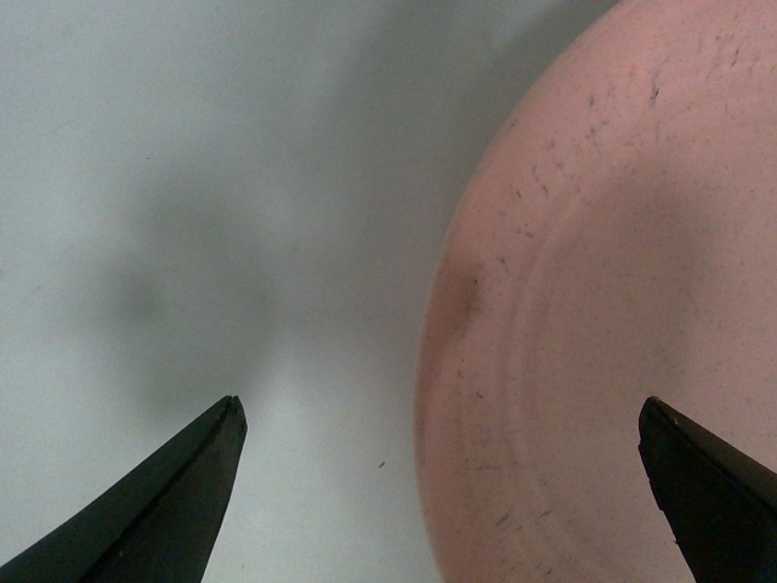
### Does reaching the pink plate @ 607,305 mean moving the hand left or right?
Right.

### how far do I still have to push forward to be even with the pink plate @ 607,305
0.038 meters.

